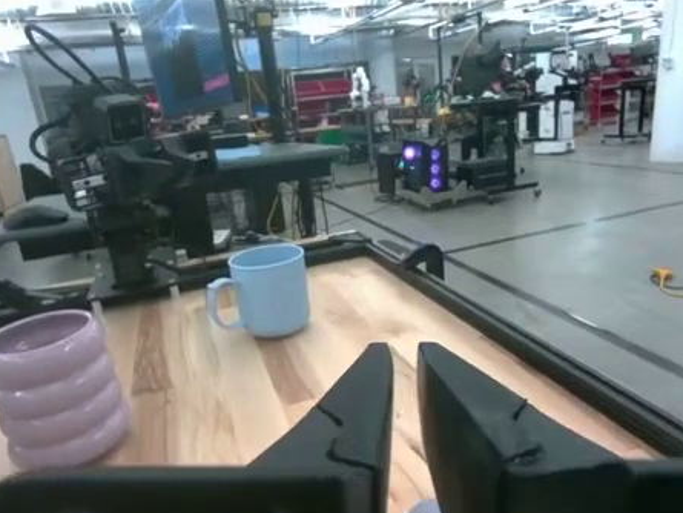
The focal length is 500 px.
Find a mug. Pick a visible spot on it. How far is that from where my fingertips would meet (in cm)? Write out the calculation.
Where the fingertips would meet: pixel (403, 358), depth ~ 10.9 cm
Mug: pixel (269, 281), depth ~ 54.2 cm
Ahead = object depth - fingertip depth = 54.2 - 10.9 = 43.3 cm
Right of the fingertips ~ -10.4 cm
Down from the fingertips ~ -0.9 cm
Total distance = sqrt(ahead**2 + right**2 + down**2) = sqrt(43.3**2 + (-10.4)**2 + (-0.9)**2) = 44.5 cm
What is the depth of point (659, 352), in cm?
224.0
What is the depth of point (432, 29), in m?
5.814
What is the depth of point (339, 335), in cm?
56.9
